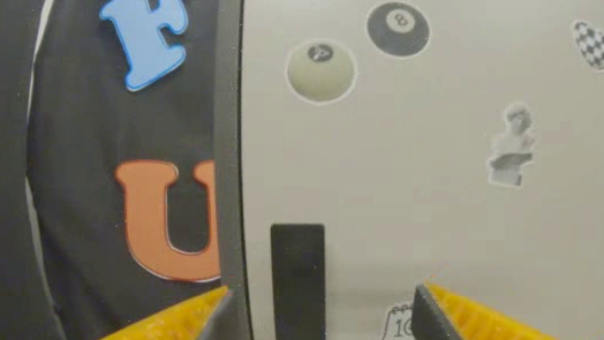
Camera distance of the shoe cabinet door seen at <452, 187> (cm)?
around 23.3 centimetres
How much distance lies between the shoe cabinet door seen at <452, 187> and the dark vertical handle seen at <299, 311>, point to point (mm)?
around 138 millimetres
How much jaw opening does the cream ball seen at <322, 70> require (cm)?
around 4.6 centimetres
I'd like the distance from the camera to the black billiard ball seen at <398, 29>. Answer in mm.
around 238 millimetres
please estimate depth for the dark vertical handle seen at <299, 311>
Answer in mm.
around 231 millimetres
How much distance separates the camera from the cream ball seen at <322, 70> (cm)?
around 24.0 centimetres
